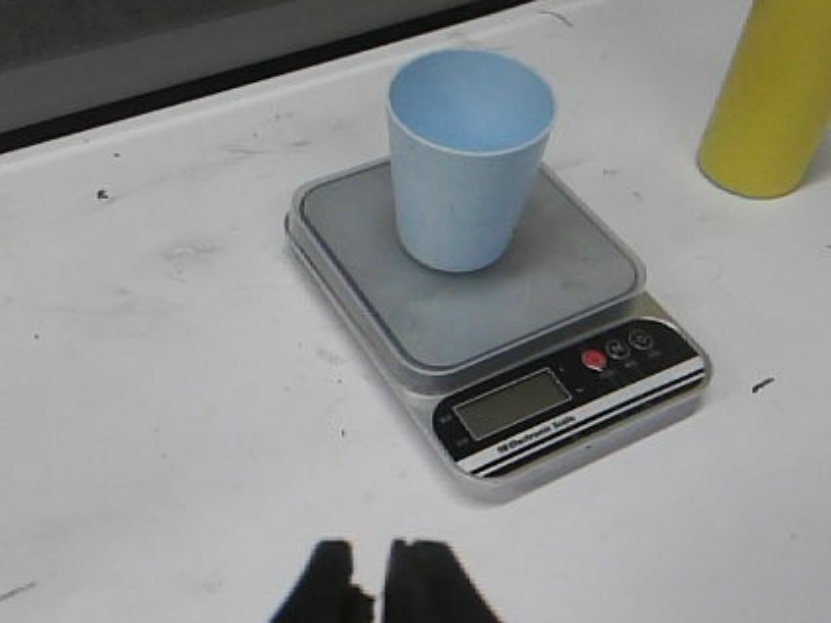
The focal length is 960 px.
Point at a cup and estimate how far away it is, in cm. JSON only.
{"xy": [472, 113], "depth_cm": 45.8}
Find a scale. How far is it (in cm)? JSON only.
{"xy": [537, 362], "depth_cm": 45.9}
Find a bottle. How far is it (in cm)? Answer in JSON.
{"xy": [816, 10], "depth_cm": 48.3}
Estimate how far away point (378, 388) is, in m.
0.472
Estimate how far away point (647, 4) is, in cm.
71.0
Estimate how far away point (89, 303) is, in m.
0.499
